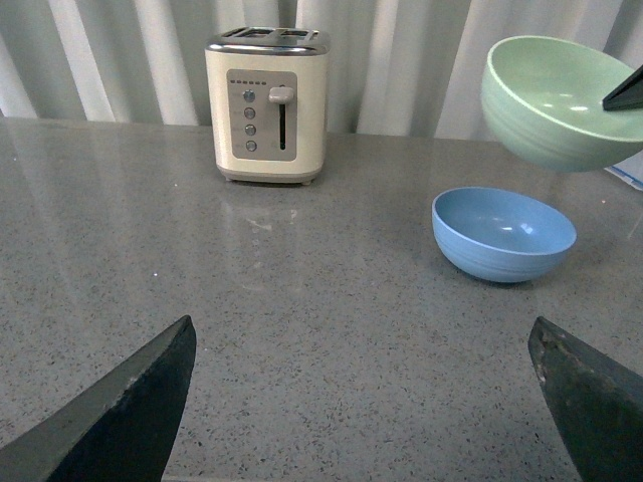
The blue bowl @ <502, 233> lies at roughly 44.0 centimetres from the camera.
The surface at <109, 109> sits 77.7 centimetres from the camera.
From the lens, the surface at <260, 432> is about 25.1 centimetres away.
